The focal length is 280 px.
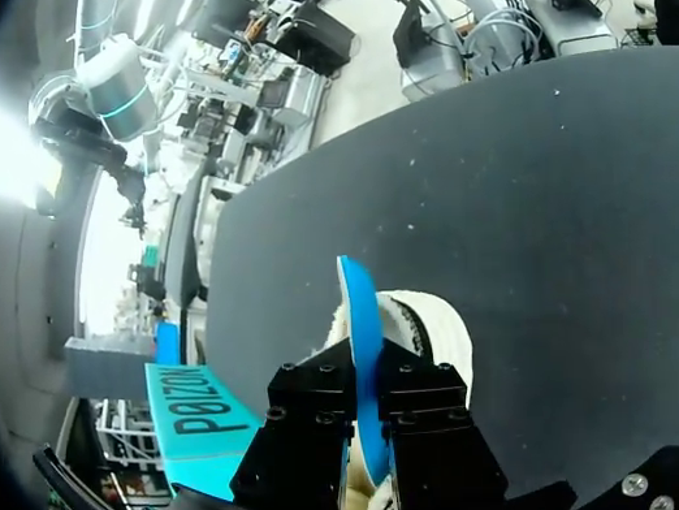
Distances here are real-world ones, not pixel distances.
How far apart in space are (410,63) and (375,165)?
826 millimetres

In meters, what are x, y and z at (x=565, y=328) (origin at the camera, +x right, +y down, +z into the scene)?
(0.116, 0.040, 0.104)

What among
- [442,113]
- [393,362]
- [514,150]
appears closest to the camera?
[393,362]

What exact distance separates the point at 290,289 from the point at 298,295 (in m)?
0.02

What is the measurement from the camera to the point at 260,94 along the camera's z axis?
1600mm

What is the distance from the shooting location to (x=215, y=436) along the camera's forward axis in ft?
0.85

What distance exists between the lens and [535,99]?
126mm

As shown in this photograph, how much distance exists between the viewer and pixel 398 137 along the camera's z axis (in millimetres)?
218

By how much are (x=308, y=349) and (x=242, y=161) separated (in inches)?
122.47

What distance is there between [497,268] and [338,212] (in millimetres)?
160

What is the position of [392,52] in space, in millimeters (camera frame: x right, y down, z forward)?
(297, -1255, 1346)

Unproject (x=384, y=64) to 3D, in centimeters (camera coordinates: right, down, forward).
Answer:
(25.1, -117.6, 138.6)

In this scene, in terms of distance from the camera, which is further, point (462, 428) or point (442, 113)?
point (442, 113)

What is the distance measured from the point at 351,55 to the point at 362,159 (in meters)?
2.03

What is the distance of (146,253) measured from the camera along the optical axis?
4.25m

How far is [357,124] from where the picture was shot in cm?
147.2

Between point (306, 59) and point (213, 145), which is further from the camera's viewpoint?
point (213, 145)

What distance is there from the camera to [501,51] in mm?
632

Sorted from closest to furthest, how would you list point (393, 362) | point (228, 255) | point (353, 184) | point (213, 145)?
point (393, 362)
point (353, 184)
point (228, 255)
point (213, 145)

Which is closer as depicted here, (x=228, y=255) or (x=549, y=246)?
(x=549, y=246)

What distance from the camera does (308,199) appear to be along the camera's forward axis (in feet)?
1.01

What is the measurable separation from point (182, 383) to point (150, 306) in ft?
17.38

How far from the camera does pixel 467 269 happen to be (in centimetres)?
15.6
